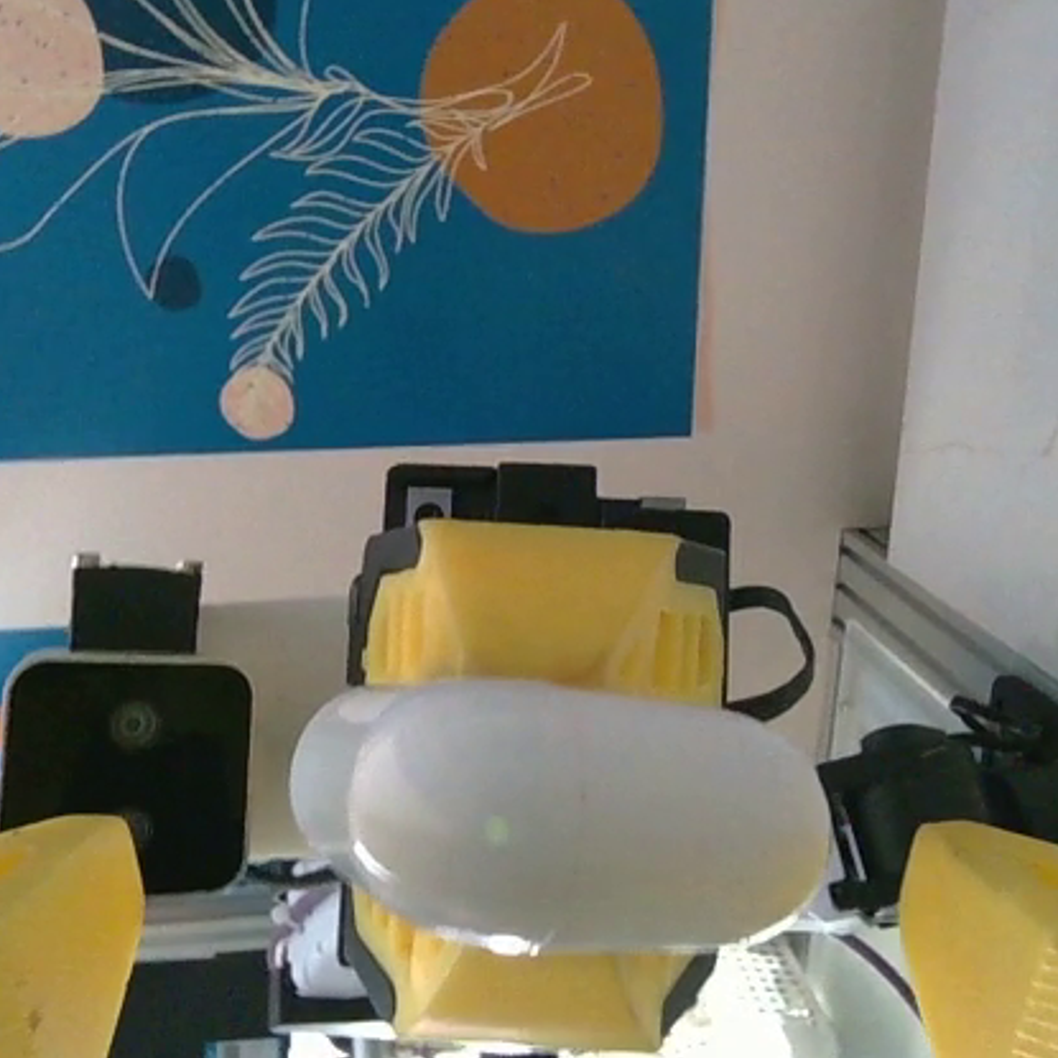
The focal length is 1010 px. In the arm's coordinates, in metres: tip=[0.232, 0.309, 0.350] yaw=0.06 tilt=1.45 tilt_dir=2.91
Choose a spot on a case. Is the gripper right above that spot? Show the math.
Case: at (564, 814)
Where the gripper would land: (521, 865)
Gap right in the image ≈ 0.004 m
Gap up in the image ≈ 0.007 m
Image right, in the arm's axes = (cos(yaw), sin(yaw)) = (cos(0.06), sin(0.06)) = (0.998, 0.060)
Image up, in the arm's axes = (-sin(yaw), cos(yaw)) = (-0.060, 0.998)
Move = gap right × image right + gap up × image up = 0.004 × (0.998, 0.060) + 0.007 × (-0.060, 0.998) = (0.004, 0.007) m
New position = tip + move = (0.232, 0.309) + (0.004, 0.007) = (0.236, 0.316) m
Distance to move = √(0.004² + 0.007²) = 0.008 m
Lined up (within 0.02 m)? 0.008 < 0.02, so yes
